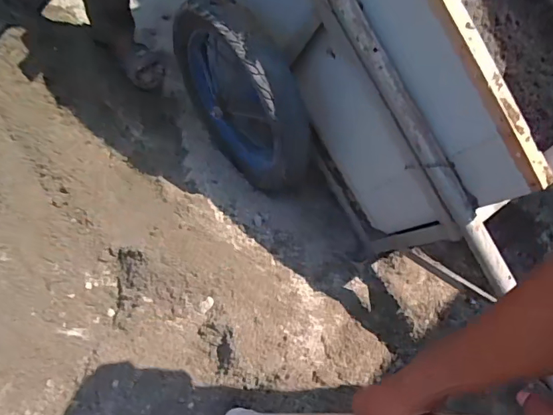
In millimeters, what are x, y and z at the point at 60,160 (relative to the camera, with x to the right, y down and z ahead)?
(-592, -125, 1385)

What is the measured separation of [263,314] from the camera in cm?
106.9

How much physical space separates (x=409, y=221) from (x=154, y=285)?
57.6cm

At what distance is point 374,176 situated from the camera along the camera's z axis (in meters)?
1.14

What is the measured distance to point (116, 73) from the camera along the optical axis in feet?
4.89

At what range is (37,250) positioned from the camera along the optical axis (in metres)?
1.18

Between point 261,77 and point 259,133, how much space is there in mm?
230

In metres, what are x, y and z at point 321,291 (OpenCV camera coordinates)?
(0.113, 0.208, 1.172)

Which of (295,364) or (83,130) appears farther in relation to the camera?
(83,130)

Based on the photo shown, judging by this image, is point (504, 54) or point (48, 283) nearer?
point (504, 54)

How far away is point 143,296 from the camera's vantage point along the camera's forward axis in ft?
3.46

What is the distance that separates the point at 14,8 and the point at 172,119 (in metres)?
0.56

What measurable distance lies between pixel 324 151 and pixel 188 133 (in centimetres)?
43.6

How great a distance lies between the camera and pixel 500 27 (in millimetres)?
978

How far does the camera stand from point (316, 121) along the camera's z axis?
3.766 ft

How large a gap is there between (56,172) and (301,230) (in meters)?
0.68

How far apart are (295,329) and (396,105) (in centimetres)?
53.0

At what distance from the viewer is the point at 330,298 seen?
1160 millimetres

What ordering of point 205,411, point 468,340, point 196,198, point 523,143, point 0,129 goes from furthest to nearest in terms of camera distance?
point 0,129 → point 196,198 → point 205,411 → point 523,143 → point 468,340

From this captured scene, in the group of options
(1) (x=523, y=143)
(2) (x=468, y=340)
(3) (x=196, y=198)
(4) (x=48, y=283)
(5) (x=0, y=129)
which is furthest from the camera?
(5) (x=0, y=129)

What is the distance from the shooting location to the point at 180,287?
1058mm

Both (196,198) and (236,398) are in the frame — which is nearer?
(236,398)

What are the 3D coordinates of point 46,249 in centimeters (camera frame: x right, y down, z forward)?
(-55.1, 10.4, 119.4)
